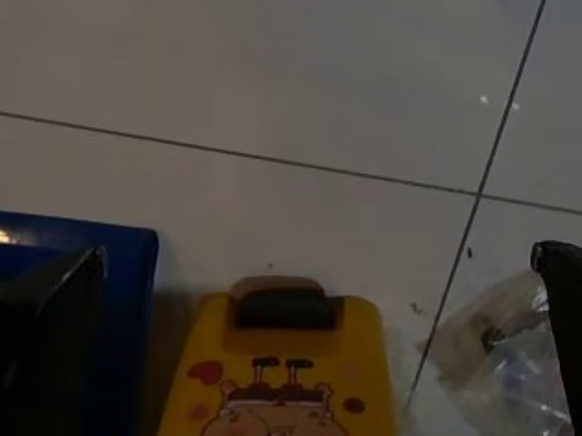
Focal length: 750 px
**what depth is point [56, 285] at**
approx. 9.4 cm

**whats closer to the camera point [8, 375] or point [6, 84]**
point [8, 375]

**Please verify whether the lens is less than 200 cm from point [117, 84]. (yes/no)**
yes

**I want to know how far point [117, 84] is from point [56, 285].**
approx. 62.1 cm

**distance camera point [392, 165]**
approx. 71.7 cm

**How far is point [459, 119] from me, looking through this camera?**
approx. 69.0 cm

